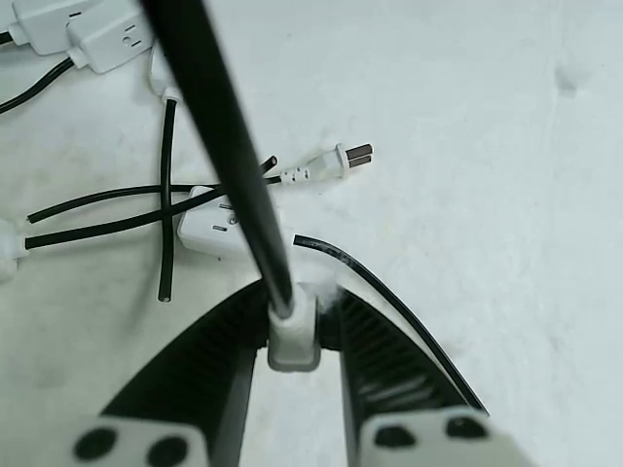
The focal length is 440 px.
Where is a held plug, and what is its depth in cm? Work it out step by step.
Position in the image: (291, 341)
Edges: (269, 328), (315, 328)
Size in the image = 315 − 269 = 46 px
Actual size ≈ 1.3 cm
Distance from the camera = focal length × actual size / size in the image = 440 × 1.3 / 46 = 12.4 cm
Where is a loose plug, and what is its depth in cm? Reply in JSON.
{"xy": [335, 162], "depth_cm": 23.9}
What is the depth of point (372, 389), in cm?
9.0
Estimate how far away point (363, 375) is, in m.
0.09
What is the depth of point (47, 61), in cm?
25.8
